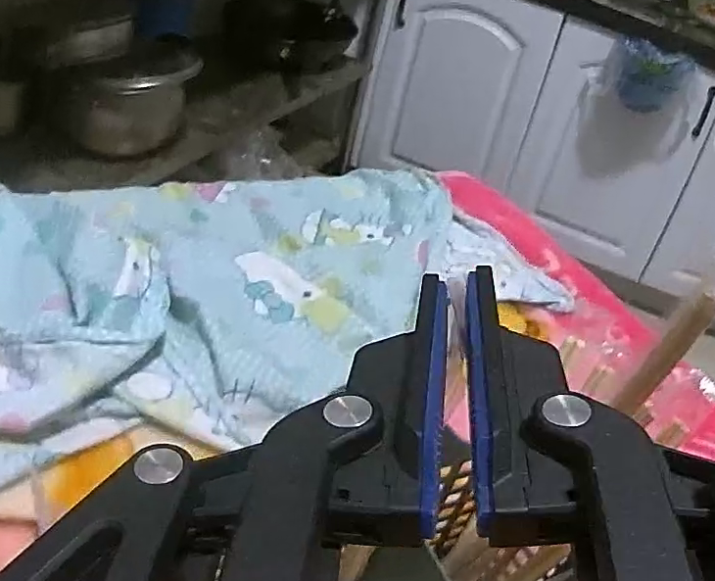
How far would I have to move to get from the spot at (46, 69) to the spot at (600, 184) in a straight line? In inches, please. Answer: 47.0 inches
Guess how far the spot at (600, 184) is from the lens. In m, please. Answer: 1.338 meters
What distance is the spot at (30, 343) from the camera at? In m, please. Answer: 0.347 meters
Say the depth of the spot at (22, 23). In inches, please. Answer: 29.9 inches
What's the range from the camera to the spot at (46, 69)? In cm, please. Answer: 75.2 centimeters
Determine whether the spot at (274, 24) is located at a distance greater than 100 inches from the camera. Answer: no
